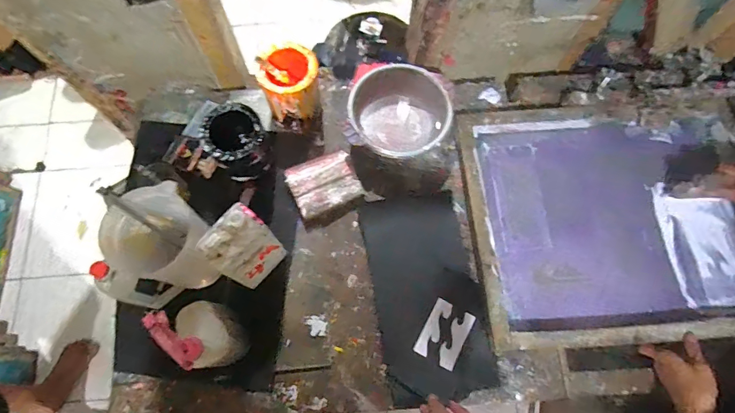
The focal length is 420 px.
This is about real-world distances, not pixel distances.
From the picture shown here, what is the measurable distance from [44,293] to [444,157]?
1.47 meters

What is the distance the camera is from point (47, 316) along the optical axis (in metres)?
1.41

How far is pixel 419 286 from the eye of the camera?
0.77 m

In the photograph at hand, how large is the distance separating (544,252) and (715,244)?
31.9cm

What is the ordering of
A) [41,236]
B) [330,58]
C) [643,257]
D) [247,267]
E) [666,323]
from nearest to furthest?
[247,267] → [666,323] → [643,257] → [330,58] → [41,236]

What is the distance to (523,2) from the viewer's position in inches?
32.82

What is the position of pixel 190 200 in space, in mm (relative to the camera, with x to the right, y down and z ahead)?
(-358, -11, 845)

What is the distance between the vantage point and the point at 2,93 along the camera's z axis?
1653 millimetres

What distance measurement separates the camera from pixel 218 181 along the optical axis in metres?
0.85

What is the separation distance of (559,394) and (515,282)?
0.20 metres

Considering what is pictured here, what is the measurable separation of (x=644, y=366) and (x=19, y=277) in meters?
1.87

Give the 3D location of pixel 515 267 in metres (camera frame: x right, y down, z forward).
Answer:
(0.280, 0.117, 0.806)

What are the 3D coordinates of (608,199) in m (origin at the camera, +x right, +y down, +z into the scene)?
(0.483, -0.013, 0.862)

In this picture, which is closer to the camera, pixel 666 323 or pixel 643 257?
pixel 666 323

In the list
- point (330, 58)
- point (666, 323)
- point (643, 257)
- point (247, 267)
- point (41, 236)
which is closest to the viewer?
point (247, 267)

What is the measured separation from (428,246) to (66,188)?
4.907 feet

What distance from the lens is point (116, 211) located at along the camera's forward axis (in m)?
0.62

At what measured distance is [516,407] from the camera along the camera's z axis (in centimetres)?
129.7

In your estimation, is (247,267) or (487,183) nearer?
(247,267)

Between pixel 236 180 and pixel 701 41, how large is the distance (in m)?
1.28

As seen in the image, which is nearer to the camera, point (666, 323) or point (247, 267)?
point (247, 267)

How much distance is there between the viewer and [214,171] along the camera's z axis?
846 millimetres

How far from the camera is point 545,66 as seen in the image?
106.1 cm
